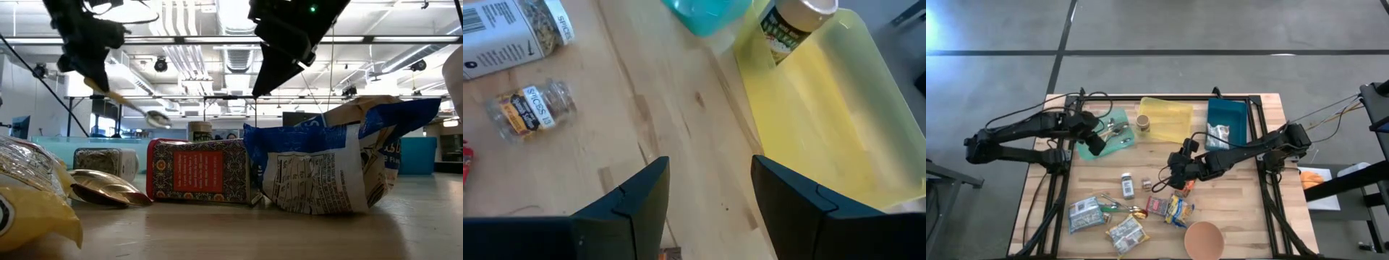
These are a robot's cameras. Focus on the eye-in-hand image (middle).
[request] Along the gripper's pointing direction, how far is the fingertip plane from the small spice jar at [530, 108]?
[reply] ~77 mm
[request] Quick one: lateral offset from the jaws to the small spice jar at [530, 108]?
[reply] left: 136 mm
